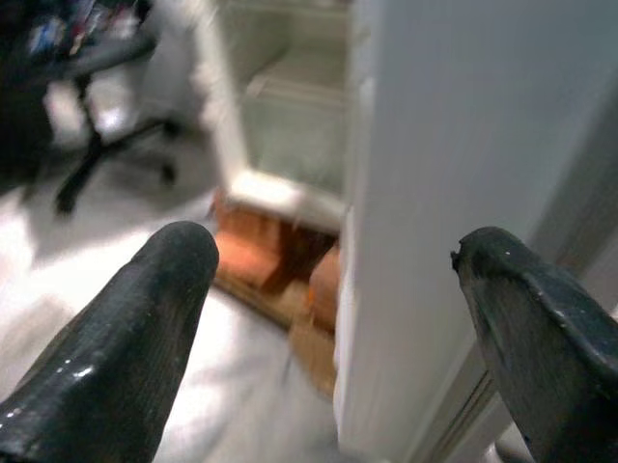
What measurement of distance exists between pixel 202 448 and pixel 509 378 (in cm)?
83.8

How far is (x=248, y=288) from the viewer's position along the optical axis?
971 mm

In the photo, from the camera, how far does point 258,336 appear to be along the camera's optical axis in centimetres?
92.6

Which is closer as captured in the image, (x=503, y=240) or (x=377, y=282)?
(x=503, y=240)

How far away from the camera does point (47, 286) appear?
1066 mm

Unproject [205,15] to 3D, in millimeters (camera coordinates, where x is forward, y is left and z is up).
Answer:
(681, 181, 377)

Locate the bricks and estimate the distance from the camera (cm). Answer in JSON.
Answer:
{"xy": [261, 256], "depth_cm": 100.4}

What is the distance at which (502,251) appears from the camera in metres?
0.085

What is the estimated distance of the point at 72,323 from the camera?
0.062 meters

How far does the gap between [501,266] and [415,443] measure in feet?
1.084

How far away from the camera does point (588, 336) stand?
2.38 inches

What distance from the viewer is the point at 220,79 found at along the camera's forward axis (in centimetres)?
76.9

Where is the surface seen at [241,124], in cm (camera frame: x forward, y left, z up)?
(86.1, 14.6, 23.1)

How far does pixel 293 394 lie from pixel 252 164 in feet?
1.748

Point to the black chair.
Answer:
(97, 147)

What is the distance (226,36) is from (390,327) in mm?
676

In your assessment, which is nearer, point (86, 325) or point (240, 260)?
point (86, 325)

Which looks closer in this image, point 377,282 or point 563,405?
point 563,405

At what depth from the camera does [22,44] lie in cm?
90.2
